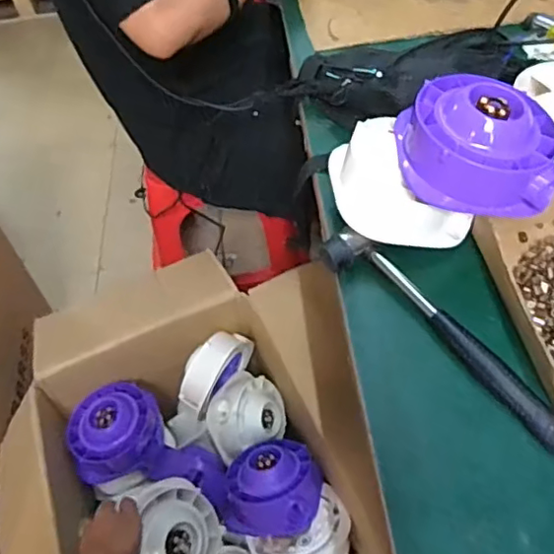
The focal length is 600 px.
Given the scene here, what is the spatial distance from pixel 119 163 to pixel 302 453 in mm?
1101

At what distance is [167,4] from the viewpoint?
698 mm

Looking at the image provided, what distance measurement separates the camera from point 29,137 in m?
1.84

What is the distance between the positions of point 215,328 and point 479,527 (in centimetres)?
63.1

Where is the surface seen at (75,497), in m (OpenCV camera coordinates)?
(-0.289, 0.310, 0.924)

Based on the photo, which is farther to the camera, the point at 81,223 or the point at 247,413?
the point at 81,223

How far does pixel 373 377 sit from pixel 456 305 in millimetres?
117

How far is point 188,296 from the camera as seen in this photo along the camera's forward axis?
1.03 meters

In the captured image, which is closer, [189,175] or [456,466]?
[456,466]

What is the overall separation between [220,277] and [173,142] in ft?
0.79

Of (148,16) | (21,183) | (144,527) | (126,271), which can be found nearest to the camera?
(148,16)

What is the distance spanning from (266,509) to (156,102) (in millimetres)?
628

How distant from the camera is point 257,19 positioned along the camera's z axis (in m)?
1.02

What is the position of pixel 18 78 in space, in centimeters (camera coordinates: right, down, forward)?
(-88.4, -67.9, 197.9)

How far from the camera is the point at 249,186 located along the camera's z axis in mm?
1049

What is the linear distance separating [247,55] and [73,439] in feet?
2.27

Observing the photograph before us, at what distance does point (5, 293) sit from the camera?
1.05m

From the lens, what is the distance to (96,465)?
3.054ft

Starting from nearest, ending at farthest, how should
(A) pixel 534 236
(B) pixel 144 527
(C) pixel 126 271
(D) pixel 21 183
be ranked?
1. (A) pixel 534 236
2. (B) pixel 144 527
3. (C) pixel 126 271
4. (D) pixel 21 183

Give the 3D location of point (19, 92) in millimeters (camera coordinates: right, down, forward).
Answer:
(-866, -621, 1952)

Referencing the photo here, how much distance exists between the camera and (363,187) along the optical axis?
58.5 centimetres

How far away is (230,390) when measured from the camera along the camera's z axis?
102.2cm

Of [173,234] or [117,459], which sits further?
[173,234]
